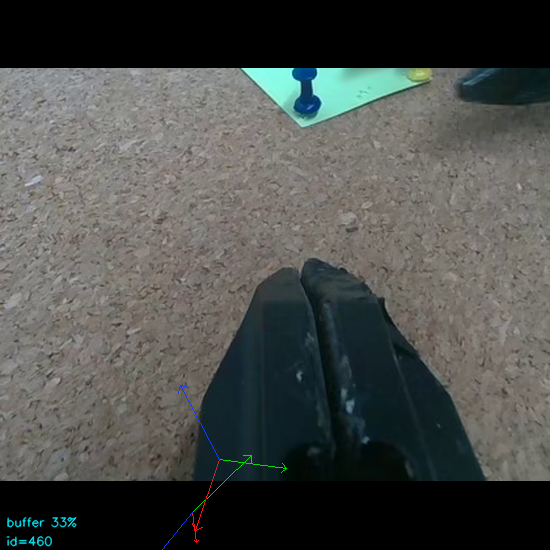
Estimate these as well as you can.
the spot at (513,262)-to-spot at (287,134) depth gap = 0.025 m.
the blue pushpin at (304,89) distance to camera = 0.139 m.
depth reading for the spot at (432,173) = 0.133 m.
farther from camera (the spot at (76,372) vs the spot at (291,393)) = The spot at (76,372).
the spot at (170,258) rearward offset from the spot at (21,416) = 0.022 m.
